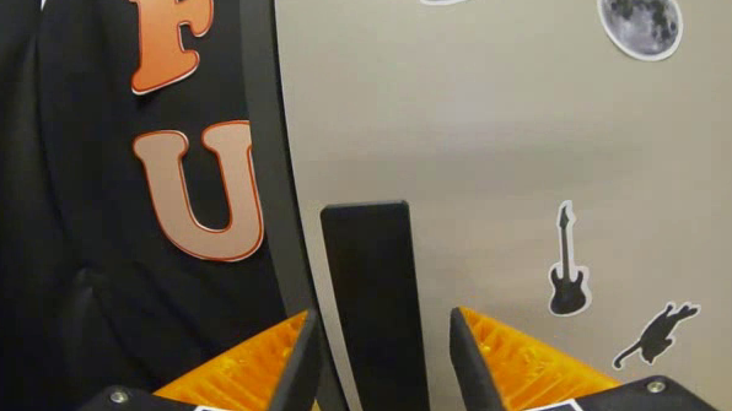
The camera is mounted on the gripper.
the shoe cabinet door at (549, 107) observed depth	14.8 cm.
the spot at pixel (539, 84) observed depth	14.6 cm.
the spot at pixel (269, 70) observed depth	16.2 cm.
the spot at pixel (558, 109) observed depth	14.8 cm.
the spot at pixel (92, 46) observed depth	73.1 cm.
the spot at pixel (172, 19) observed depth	67.5 cm.
